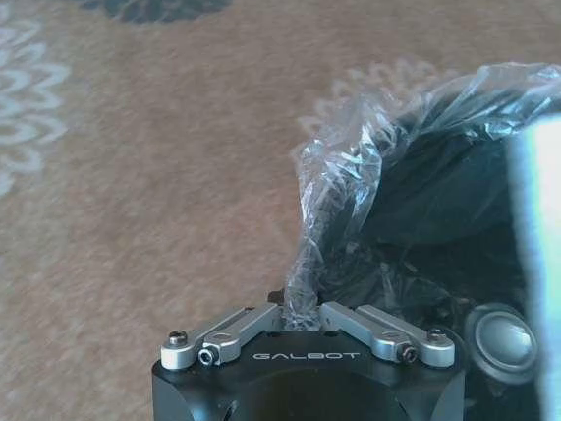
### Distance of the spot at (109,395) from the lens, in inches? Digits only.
15.0

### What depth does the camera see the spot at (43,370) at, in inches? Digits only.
15.0

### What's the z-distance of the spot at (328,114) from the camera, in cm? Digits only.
57.8

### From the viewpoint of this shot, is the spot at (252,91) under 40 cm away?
no

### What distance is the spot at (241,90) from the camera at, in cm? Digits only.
56.9

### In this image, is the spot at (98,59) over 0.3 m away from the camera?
yes

